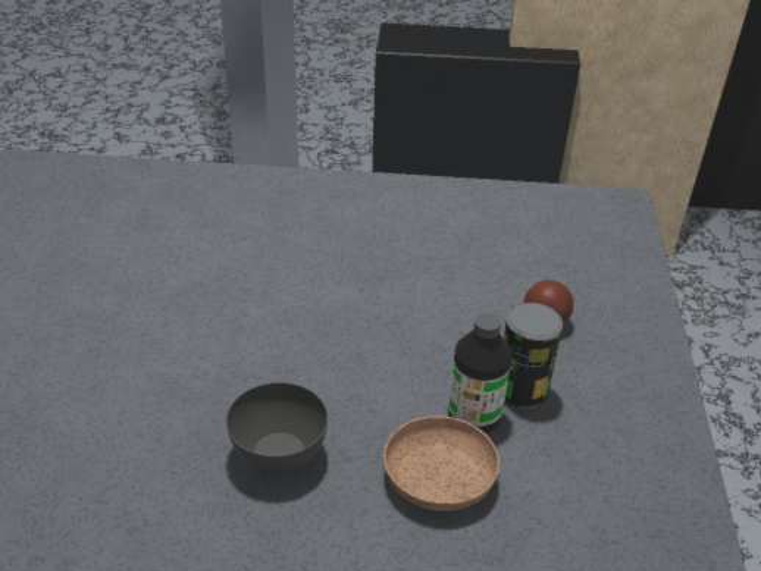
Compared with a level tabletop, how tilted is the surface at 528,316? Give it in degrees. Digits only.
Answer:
0
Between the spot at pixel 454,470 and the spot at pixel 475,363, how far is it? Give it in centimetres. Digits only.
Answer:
12.8
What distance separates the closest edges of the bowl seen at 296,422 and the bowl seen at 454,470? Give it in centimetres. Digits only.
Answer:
6.9
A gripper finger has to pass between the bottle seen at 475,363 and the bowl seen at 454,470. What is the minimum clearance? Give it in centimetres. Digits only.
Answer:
1.4
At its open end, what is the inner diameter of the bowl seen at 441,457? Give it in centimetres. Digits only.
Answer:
12.6
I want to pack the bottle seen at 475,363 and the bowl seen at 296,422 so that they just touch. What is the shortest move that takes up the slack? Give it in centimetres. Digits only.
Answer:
15.5
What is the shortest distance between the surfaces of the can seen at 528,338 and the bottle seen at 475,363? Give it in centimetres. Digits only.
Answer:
0.9
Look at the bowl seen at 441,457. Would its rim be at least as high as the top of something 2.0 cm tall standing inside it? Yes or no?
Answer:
yes
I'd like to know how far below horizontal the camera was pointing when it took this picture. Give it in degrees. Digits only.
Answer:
38
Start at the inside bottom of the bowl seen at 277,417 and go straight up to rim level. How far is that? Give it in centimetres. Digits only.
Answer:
5.7
